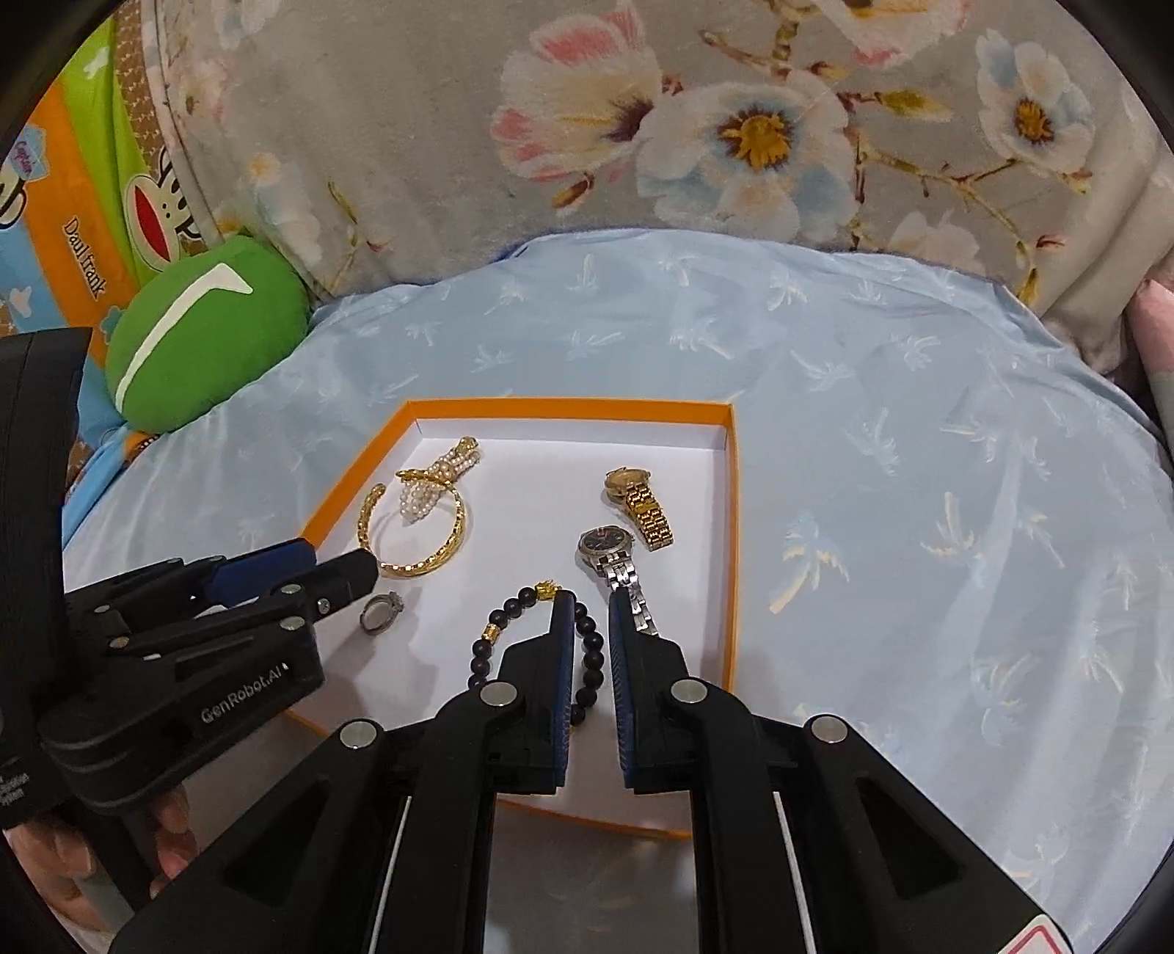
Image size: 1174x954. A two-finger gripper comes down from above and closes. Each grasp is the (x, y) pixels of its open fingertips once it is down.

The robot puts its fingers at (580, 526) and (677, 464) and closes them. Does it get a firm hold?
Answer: Yes

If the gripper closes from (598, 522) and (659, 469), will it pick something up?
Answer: Yes

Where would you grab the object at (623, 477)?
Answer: [[586, 517], [682, 494]]

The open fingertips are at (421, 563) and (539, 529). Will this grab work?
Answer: No

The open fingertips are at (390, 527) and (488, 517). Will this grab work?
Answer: Yes

